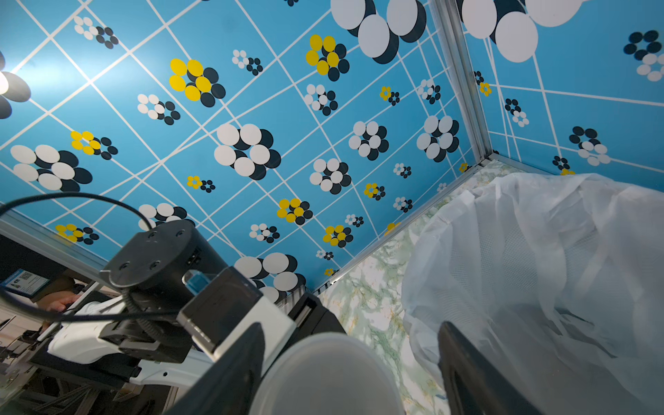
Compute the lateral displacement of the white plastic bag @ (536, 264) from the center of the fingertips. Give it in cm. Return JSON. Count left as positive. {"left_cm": -26.2}
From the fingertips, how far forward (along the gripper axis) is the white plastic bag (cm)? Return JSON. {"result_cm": 19.1}
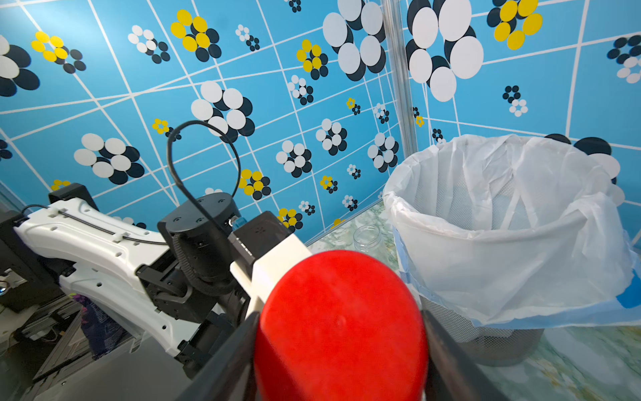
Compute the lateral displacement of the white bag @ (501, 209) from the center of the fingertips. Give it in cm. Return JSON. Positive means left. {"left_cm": -28.7}
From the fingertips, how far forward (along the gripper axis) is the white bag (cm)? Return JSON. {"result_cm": 27.6}
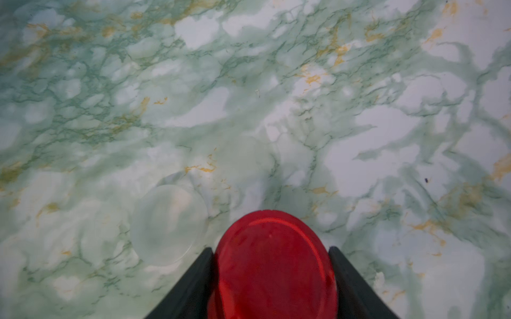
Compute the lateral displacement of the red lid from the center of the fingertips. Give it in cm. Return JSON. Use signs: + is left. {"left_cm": -0.4}
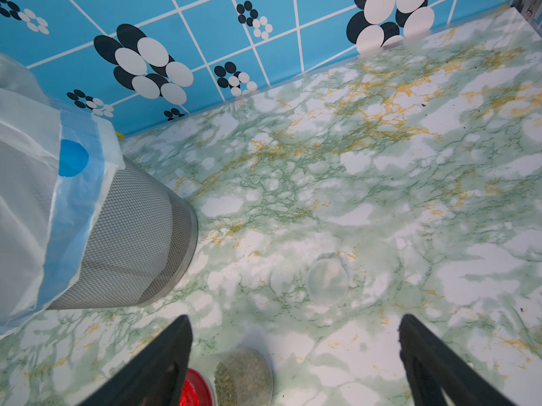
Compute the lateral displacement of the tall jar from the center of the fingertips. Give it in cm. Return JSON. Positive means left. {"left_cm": 5.4}
